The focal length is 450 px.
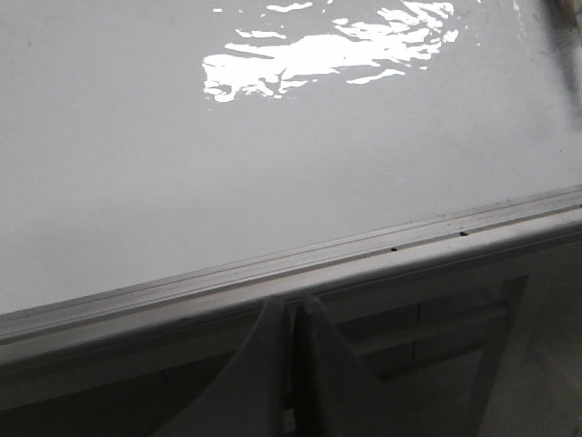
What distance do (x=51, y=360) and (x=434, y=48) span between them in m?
0.21

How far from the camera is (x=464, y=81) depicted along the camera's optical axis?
0.22 metres

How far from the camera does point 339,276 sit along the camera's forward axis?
7.51 inches

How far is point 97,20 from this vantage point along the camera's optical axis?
0.655 feet

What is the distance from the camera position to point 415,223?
0.20 meters

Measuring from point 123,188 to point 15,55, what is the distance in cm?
7.3

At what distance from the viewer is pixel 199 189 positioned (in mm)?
193

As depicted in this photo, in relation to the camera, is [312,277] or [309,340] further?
[312,277]

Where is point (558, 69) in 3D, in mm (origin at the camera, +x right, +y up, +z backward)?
(132, 65, -224)

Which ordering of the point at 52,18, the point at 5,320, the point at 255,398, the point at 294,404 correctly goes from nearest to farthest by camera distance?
the point at 255,398, the point at 294,404, the point at 5,320, the point at 52,18

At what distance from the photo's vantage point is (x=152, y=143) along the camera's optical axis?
0.19 m

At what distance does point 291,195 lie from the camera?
197mm

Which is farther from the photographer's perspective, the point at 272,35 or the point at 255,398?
the point at 272,35

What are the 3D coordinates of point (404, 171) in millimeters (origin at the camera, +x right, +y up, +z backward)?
(51, 13, -205)

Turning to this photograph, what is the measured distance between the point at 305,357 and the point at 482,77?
0.18 meters

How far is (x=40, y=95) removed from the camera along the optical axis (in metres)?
0.19

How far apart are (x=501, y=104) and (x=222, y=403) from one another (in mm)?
201

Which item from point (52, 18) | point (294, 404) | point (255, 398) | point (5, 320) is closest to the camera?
point (255, 398)

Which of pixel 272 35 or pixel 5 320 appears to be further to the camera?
pixel 272 35

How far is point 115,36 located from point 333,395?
0.606ft

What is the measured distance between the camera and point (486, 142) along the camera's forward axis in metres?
0.21

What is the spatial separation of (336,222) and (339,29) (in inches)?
3.63

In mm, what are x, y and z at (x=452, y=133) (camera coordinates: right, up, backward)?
(75, 31, -211)
